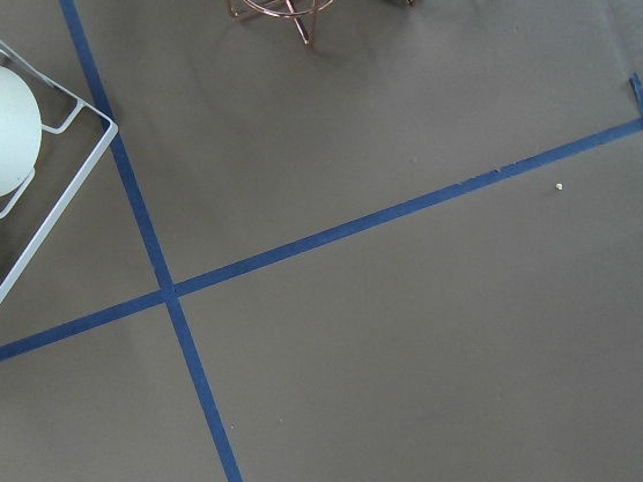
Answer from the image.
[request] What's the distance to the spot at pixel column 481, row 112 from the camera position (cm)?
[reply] 42.1 cm
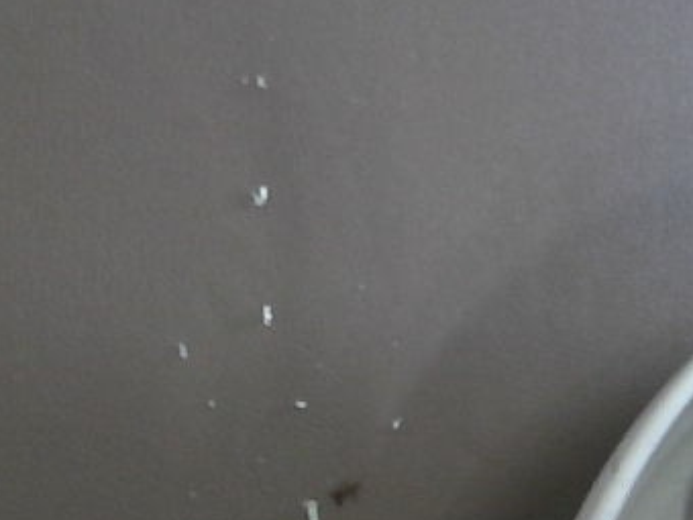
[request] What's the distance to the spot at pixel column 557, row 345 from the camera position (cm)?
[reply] 16.5 cm
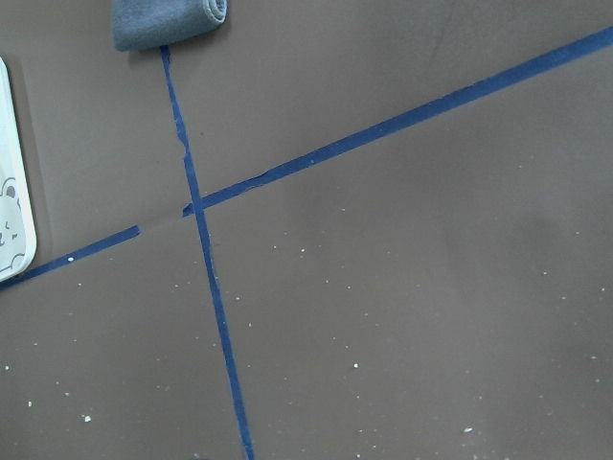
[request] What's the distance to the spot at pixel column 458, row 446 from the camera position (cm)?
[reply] 28.1 cm
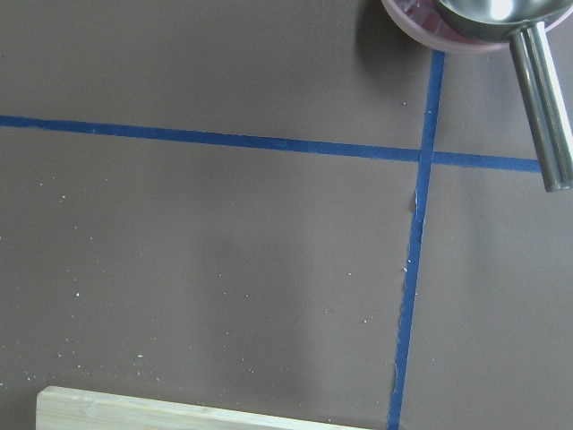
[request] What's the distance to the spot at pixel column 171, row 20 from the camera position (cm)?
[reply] 35.6 cm
